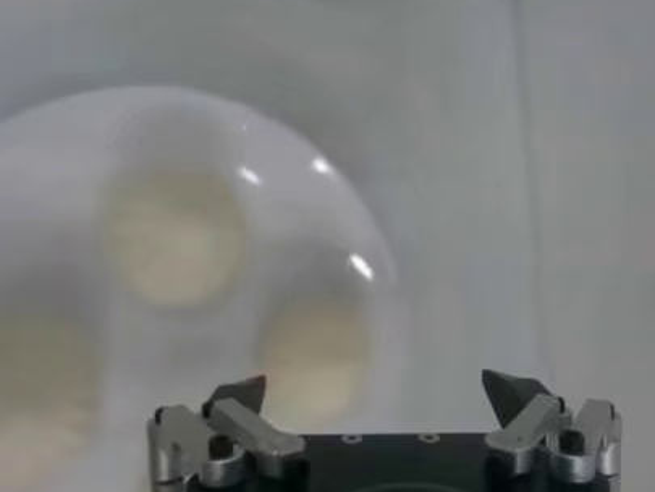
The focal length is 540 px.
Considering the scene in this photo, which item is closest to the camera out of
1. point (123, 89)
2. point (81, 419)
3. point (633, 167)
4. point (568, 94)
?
point (81, 419)

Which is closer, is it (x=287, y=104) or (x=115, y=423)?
(x=115, y=423)

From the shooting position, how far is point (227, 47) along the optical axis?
380 mm

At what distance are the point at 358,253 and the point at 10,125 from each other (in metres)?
0.229

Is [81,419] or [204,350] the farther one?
[204,350]

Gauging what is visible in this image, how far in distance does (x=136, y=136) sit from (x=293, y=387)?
19.0cm

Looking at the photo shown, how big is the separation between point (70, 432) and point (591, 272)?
1.423ft

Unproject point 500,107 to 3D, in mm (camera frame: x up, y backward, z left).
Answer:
(141, -540, -177)

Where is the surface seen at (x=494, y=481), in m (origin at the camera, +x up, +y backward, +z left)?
(-0.063, -0.140, -0.045)

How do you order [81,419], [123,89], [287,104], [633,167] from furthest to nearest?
[633,167] → [287,104] → [123,89] → [81,419]

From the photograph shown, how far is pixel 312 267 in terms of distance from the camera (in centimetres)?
38.3

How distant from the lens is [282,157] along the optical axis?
0.376 metres

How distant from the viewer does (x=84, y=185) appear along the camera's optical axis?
0.306 m

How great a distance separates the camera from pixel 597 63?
0.484m

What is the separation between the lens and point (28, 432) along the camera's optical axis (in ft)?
0.922

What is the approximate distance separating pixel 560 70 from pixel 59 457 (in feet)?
1.704

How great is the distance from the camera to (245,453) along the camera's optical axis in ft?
0.493

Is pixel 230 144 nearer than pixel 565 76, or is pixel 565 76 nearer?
pixel 230 144

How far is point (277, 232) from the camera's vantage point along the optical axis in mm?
370

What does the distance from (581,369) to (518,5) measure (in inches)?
14.95

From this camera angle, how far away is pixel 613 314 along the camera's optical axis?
46.2cm

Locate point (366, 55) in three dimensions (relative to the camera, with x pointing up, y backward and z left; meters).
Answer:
(0.158, -0.450, -0.033)

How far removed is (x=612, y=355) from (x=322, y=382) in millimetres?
269
